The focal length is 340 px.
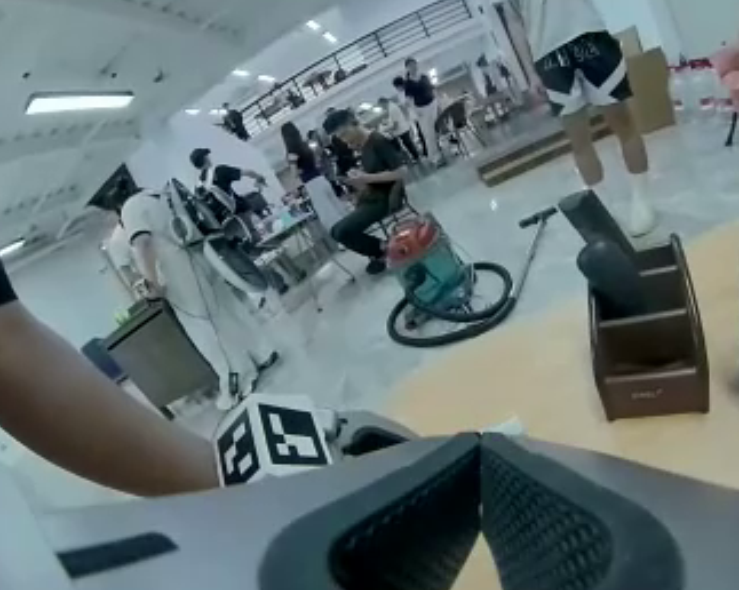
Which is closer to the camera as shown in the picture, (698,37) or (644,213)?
(644,213)

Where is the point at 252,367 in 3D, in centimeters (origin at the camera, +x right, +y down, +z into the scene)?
(-78.9, 47.9, 239.1)

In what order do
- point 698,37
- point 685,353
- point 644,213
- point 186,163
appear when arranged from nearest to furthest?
1. point 685,353
2. point 644,213
3. point 698,37
4. point 186,163

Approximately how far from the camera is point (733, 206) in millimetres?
899

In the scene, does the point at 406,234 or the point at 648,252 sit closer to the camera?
the point at 648,252

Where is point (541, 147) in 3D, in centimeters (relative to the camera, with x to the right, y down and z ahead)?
(170.4, -153.9, 306.3)

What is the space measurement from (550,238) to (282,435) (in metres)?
1.761

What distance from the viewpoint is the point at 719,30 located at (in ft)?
4.105

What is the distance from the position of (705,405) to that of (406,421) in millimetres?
371

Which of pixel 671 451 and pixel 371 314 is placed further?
pixel 371 314

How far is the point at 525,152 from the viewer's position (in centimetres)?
322.4

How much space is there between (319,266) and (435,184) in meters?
1.695

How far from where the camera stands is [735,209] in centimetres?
88.1

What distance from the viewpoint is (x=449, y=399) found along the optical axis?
0.466m

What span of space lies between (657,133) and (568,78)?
73.12 inches

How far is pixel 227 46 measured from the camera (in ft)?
11.030

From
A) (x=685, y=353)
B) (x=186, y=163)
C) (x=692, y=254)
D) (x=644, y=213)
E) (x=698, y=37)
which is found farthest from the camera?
(x=186, y=163)

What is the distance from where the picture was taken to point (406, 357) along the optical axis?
1545mm

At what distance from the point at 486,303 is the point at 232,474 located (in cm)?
138.9

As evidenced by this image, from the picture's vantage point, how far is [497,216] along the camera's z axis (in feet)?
7.813

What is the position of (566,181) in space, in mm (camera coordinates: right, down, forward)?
(1451, -864, 2233)

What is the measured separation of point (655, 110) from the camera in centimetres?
198.1

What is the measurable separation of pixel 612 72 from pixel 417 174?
3407 mm
